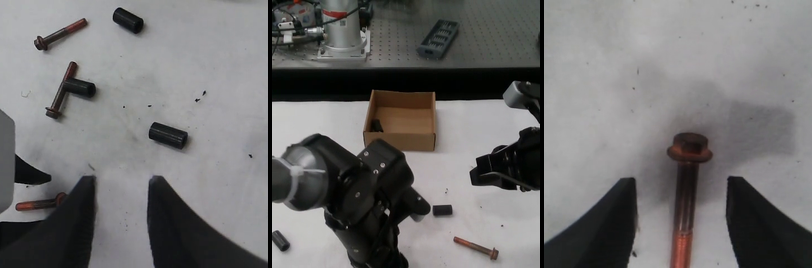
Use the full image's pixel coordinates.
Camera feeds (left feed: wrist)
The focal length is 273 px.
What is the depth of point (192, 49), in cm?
28.7
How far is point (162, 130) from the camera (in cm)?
26.4
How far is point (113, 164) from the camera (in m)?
0.291
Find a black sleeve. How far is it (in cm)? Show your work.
Location: (168, 135)
Opposite edges: (149, 129), (186, 142)
Size in the image = √((186 − 149)² + (142 − 129)²) = 39 px
Physical size ≈ 3.8 cm
Depth = focal length × physical size ÷ size in the image = 273 × 3.8 ÷ 39 = 26.6 cm
